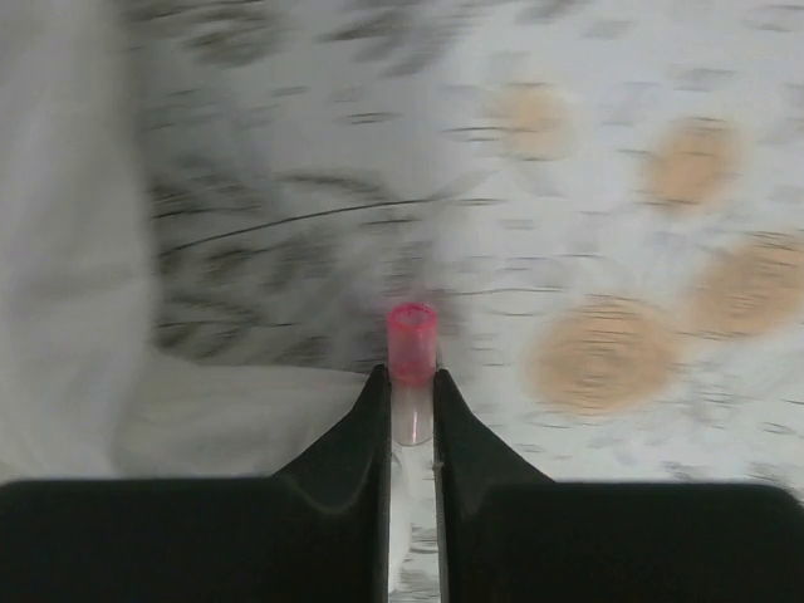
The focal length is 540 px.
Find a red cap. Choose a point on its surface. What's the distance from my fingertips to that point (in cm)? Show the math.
Where the fingertips would meet: at (416, 375), depth ≈ 14.9 cm
Red cap: at (412, 317), depth ≈ 14.0 cm
Ahead = object depth - fingertip depth = 14.0 - 14.9 = -0.9 cm
Right of the fingertips ≈ -0.1 cm
Down from the fingertips ≈ -1.6 cm
Distance = sqrt(ahead^2 + right^2 + down^2) = sqrt((-0.9)^2 + (-0.1)^2 + (-1.6)^2) = 1.8 cm
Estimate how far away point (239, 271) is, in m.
0.137
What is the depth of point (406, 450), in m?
0.168
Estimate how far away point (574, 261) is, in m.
0.133
